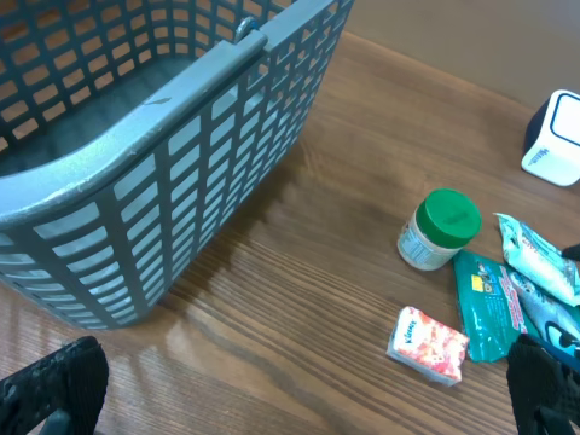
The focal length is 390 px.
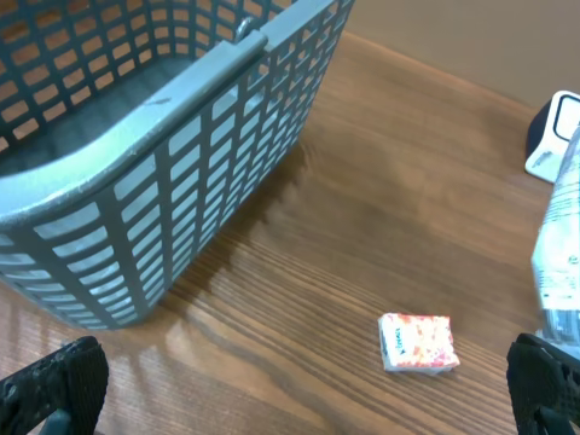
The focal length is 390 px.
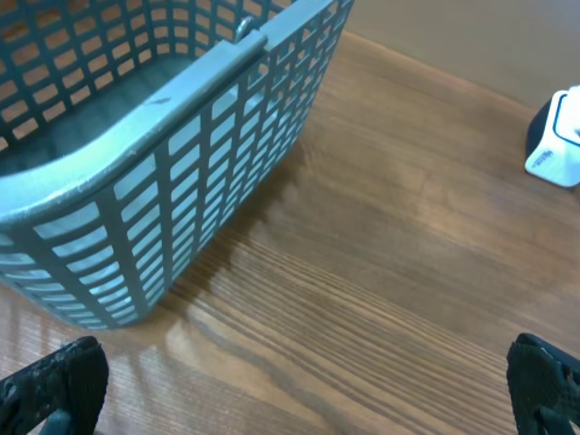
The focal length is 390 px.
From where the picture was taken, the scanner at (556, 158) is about 0.561 m away.
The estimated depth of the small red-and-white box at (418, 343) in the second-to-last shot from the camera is 0.383 m.
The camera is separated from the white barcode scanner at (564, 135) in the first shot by 0.560 m.
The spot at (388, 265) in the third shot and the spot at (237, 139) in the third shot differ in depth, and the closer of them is the spot at (237, 139) in the third shot.
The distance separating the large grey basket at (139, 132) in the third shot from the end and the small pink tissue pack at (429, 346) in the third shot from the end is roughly 0.344 m.
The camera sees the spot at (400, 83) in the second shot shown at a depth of 0.668 m.
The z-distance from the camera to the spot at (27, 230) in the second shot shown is 0.164 m.
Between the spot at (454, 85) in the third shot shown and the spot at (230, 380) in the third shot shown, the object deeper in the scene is the spot at (454, 85) in the third shot shown.
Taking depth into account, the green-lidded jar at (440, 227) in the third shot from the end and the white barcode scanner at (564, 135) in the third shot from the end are 0.326 m apart.
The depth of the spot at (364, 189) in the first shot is 0.523 m.
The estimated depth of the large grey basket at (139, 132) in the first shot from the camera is 0.152 m.
